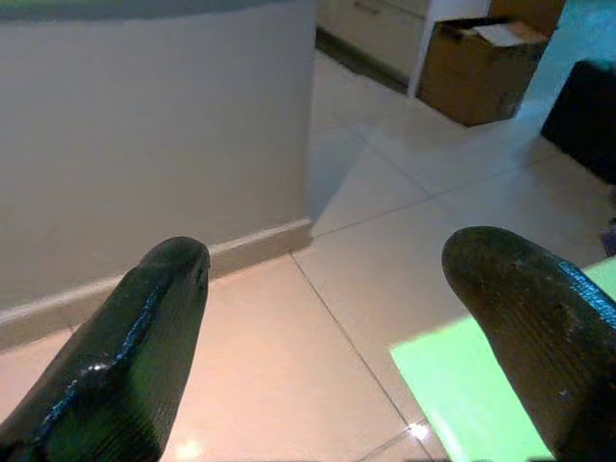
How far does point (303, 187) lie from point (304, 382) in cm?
43.6

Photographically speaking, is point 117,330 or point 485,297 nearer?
point 117,330

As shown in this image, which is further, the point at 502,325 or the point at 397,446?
the point at 397,446

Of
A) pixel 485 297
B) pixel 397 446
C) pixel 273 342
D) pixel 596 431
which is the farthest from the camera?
pixel 273 342

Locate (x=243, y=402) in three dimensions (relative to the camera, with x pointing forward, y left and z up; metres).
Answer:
(0.754, 0.127, -0.346)

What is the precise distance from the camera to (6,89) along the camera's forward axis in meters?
0.54

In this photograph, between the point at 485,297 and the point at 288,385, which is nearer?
the point at 485,297

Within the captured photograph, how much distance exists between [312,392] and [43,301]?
0.58 meters

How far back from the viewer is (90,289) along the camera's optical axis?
82.7 cm

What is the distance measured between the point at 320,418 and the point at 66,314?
22.83 inches

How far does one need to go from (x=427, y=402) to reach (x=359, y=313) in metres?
0.69

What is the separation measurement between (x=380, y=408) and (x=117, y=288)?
2.620 feet

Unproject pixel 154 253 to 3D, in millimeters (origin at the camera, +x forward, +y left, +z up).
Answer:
(86, 34, -6)

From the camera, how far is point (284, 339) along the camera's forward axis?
0.84 m

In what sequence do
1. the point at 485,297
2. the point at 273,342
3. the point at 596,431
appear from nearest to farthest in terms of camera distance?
the point at 596,431 < the point at 485,297 < the point at 273,342

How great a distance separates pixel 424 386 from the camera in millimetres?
214

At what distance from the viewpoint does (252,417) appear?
29.05 inches

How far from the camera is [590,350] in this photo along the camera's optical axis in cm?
6.0

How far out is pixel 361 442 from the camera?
72.4cm

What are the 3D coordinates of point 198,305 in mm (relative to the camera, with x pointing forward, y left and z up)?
(93, 27, -19)

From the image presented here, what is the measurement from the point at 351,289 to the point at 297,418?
316mm

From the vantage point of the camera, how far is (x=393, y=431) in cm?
74.1

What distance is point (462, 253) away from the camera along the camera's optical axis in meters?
0.09
